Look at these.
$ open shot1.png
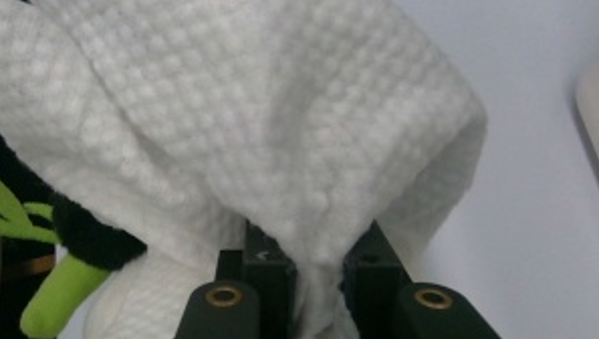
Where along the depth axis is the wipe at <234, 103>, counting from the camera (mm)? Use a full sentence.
In camera coordinates, the wipe at <234, 103> has a depth of 78 mm.

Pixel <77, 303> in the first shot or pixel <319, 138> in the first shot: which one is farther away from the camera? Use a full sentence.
Depth comparison of pixel <77, 303> in the first shot and pixel <319, 138> in the first shot: the farther is pixel <77, 303> in the first shot.

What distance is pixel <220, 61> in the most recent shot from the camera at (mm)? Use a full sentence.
Pixel <220, 61> in the most recent shot is at a depth of 78 mm.

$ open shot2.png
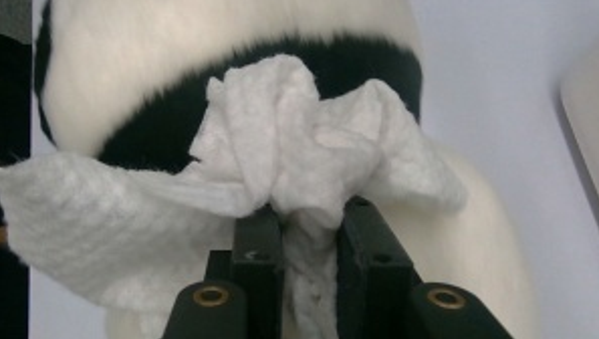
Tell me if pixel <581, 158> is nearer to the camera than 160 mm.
no

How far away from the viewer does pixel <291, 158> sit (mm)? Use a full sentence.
The z-distance from the camera to pixel <291, 158> is 90 mm.

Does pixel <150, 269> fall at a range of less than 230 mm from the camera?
yes

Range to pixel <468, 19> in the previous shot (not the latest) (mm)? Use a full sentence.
Pixel <468, 19> in the previous shot (not the latest) is at a depth of 321 mm.

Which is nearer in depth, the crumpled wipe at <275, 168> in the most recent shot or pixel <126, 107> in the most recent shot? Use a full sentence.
The nearer to the camera, of the crumpled wipe at <275, 168> in the most recent shot and pixel <126, 107> in the most recent shot, is the crumpled wipe at <275, 168> in the most recent shot.

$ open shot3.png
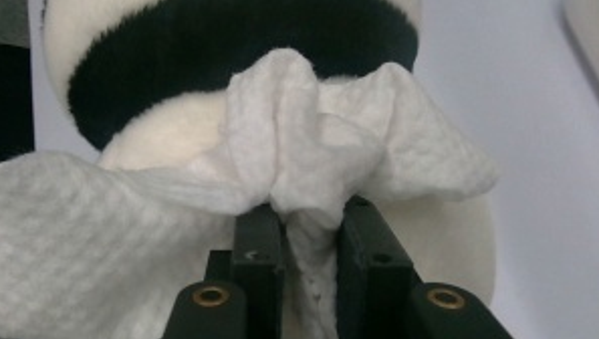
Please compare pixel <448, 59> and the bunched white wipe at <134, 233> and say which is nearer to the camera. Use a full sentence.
Of pixel <448, 59> and the bunched white wipe at <134, 233>, nearest the camera position is the bunched white wipe at <134, 233>.

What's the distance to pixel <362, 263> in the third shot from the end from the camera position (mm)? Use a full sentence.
The camera sees pixel <362, 263> in the third shot from the end at a depth of 75 mm.

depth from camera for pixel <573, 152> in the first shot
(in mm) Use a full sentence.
Pixel <573, 152> in the first shot has a depth from the camera of 278 mm.

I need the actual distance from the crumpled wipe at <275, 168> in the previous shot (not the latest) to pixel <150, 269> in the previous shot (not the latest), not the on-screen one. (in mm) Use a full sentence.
The direct distance between the crumpled wipe at <275, 168> in the previous shot (not the latest) and pixel <150, 269> in the previous shot (not the latest) works out to 36 mm.

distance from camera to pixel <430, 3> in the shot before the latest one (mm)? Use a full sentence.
From the lens, pixel <430, 3> in the shot before the latest one is about 327 mm away.

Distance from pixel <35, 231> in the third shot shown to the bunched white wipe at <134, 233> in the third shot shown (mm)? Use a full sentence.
The segment joining the bunched white wipe at <134, 233> in the third shot shown and pixel <35, 231> in the third shot shown has a length of 19 mm.

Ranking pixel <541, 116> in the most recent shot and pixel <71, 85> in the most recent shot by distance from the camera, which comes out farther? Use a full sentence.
In terms of distance to the camera, between pixel <541, 116> in the most recent shot and pixel <71, 85> in the most recent shot the larger belongs to pixel <541, 116> in the most recent shot.

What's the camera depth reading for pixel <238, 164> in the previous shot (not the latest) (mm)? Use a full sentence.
The estimated depth of pixel <238, 164> in the previous shot (not the latest) from the camera is 90 mm.

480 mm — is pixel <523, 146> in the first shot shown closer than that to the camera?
yes

